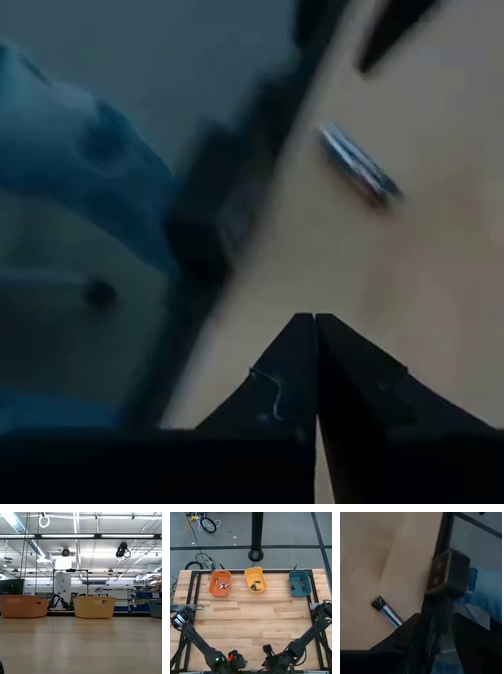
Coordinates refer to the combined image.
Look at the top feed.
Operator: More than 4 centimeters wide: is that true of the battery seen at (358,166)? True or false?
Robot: false
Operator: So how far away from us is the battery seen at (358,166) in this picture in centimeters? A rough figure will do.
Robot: 22 centimeters
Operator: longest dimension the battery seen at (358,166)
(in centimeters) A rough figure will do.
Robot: 5 centimeters
